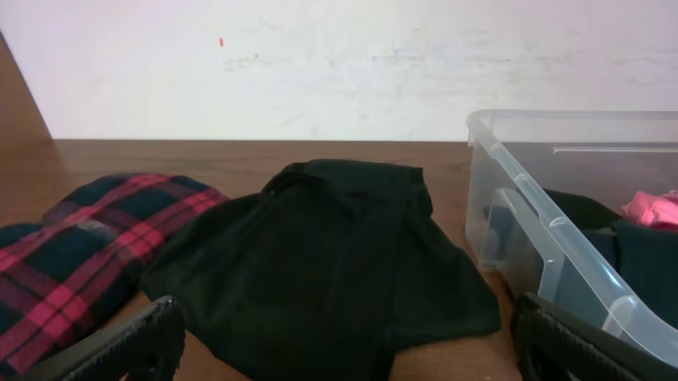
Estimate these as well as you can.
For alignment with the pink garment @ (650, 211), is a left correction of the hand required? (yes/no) no
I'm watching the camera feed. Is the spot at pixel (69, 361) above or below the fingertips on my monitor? below
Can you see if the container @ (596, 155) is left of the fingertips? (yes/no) no
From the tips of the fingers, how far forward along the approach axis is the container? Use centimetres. ~26.9 centimeters
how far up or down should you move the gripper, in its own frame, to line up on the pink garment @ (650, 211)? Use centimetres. 7.0 centimeters down
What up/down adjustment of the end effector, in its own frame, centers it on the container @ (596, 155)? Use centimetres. 5.1 centimeters down
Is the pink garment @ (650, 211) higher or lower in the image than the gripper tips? higher
